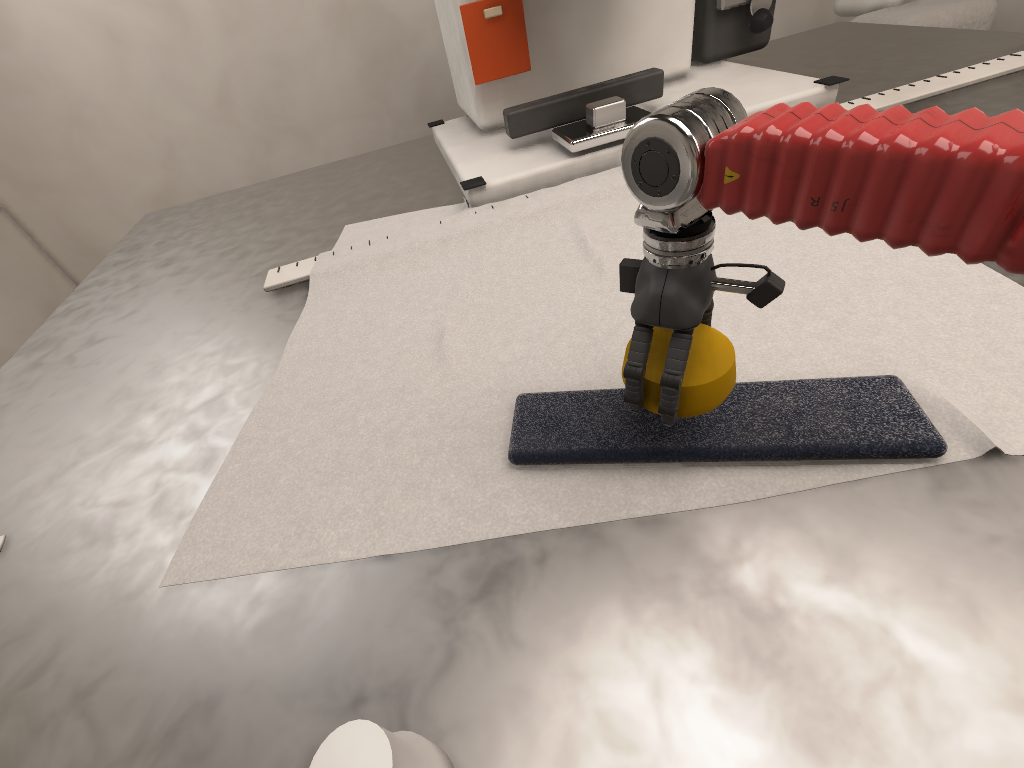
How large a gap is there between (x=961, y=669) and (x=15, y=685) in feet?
3.013

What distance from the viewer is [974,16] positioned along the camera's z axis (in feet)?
6.888

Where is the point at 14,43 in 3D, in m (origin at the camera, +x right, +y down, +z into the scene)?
(-2.253, -1.542, 2.068)

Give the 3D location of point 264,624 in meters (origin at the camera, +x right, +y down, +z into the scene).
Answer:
(-0.270, 0.262, 0.498)

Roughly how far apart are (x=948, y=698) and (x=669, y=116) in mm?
489

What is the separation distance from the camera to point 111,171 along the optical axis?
244.9 centimetres

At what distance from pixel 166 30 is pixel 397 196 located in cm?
185.1

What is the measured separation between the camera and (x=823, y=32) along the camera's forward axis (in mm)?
1911

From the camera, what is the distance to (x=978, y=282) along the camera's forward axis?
677 mm

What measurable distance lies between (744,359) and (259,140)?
2.872 metres

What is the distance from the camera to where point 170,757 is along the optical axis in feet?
1.385

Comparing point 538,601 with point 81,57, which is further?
point 81,57

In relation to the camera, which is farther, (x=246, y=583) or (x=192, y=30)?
(x=192, y=30)

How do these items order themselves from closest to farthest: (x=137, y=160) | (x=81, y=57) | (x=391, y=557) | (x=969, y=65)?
(x=391, y=557), (x=969, y=65), (x=81, y=57), (x=137, y=160)

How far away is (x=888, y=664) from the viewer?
0.376 m

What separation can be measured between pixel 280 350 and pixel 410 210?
61.7cm

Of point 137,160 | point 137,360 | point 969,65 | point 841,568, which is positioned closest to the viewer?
point 841,568

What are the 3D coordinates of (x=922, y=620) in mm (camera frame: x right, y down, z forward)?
(354, 204, 394)

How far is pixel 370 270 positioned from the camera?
1048 mm

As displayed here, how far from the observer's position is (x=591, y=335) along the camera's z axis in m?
0.751

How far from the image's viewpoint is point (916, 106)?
1.185m

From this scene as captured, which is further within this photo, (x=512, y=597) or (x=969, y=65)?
(x=969, y=65)

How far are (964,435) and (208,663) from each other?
849 mm
